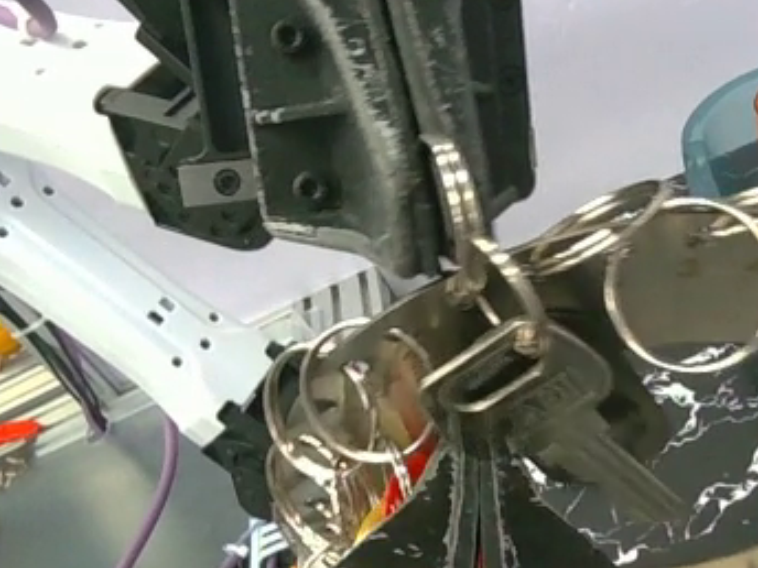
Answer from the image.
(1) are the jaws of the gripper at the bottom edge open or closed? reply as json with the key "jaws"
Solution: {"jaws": "closed"}
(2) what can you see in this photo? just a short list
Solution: keys, metal rings, black grippers, white robot arm, purple cable
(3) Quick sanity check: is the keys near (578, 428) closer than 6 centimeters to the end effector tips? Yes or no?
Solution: Yes.
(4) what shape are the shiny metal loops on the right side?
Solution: they're round, like thin circles.
